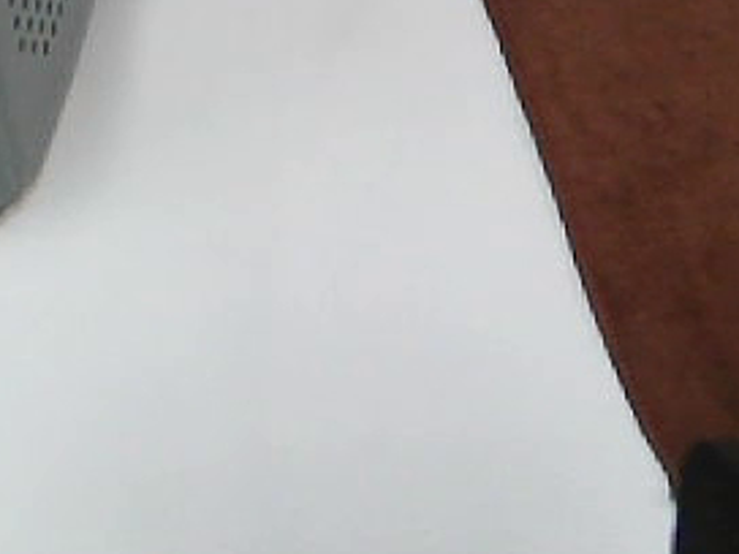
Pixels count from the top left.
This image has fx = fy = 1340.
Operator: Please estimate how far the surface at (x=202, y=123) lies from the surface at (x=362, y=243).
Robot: 3.2 inches
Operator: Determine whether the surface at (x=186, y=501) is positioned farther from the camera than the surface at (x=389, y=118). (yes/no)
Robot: No
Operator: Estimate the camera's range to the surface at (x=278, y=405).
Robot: 16.8 inches
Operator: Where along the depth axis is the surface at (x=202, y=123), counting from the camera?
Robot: 19.6 inches
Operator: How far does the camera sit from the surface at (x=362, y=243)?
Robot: 18.4 inches
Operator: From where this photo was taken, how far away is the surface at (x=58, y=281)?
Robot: 17.8 inches
